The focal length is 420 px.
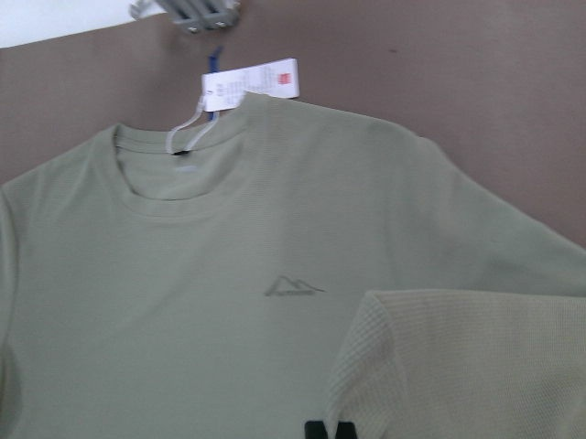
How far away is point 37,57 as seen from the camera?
526mm

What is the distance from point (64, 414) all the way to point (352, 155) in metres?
0.395

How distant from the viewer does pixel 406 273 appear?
1.193 feet

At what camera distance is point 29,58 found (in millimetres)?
529

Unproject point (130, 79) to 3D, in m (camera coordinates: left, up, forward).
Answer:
(0.185, 0.158, 0.479)

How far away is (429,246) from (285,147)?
0.538ft

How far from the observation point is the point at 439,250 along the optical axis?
14.14 inches

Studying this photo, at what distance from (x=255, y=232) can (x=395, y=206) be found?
0.134m

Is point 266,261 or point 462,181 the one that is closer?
point 462,181

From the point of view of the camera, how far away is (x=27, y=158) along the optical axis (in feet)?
1.661

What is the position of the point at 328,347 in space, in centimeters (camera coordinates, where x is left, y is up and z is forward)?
(-3.0, -11.4, 37.2)

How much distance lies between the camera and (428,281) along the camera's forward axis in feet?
1.172

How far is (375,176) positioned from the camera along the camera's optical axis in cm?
38.5

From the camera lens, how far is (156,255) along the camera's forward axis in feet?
1.433

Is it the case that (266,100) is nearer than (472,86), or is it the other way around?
(472,86)

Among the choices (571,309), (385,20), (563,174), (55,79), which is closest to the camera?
(571,309)

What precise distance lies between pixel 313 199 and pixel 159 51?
0.250m

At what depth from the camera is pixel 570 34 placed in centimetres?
35.4

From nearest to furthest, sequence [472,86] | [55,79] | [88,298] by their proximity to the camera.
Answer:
[472,86] < [88,298] < [55,79]

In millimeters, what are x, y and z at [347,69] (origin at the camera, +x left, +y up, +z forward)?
(-51, 143, 407)

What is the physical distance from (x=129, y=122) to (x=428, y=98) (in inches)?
12.46

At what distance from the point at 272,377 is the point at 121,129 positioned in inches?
12.27

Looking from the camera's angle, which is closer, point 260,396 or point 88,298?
point 260,396
